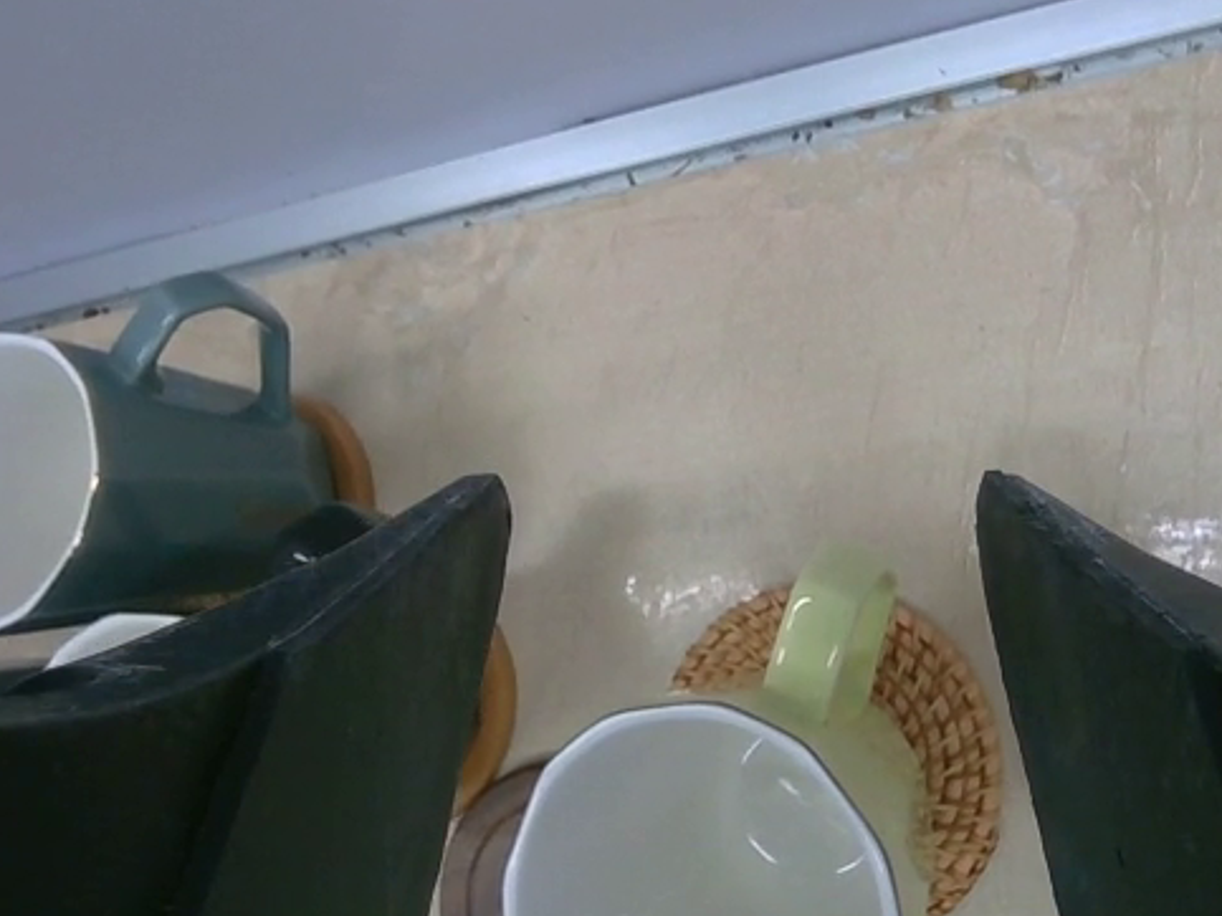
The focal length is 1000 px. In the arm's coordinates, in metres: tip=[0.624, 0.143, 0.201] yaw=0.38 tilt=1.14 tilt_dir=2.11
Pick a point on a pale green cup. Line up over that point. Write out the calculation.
Pale green cup: pixel (707, 831)
Spot straight below the gripper: (918, 557)
Error right in the picture ≈ -0.052 m
Error up in the picture ≈ -0.074 m
Picture right, in the arm's axes = (cos(yaw), sin(yaw)) = (cos(0.38), sin(0.38)) = (0.929, 0.371)
Picture up, in the arm's axes = (-sin(yaw), cos(yaw)) = (-0.371, 0.929)
Move = error right × picture right + error up × picture up = -0.052 × (0.929, 0.371) + (-0.074) × (-0.371, 0.929) = (-0.021, -0.088) m
Target = tip + move = (0.624, 0.143) + (-0.021, -0.088) = (0.603, 0.055) m
Distance to move = √((-0.021)² + (-0.088)²) = 0.090 m
Lined up already (within 0.02 m)? 0.090 ≥ 0.02, so no
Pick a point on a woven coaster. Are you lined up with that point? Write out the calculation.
Woven coaster: pixel (924, 689)
Spot straight below the gripper: (918, 557)
Error right in the picture ≈ 0.001 m
Error up in the picture ≈ -0.039 m
Picture right, in the arm's axes = (cos(yaw), sin(yaw)) = (cos(0.38), sin(0.38)) = (0.929, 0.371)
Picture up, in the arm's axes = (-sin(yaw), cos(yaw)) = (-0.371, 0.929)
Move = error right × picture right + error up × picture up = 0.001 × (0.929, 0.371) + (-0.039) × (-0.371, 0.929) = (0.015, -0.036) m
Target = tip + move = (0.624, 0.143) + (0.015, -0.036) = (0.639, 0.107) m
Distance to move = √(0.015² + (-0.036)²) = 0.039 m
Lined up (within 0.02 m)? 0.039 ≥ 0.02, so no
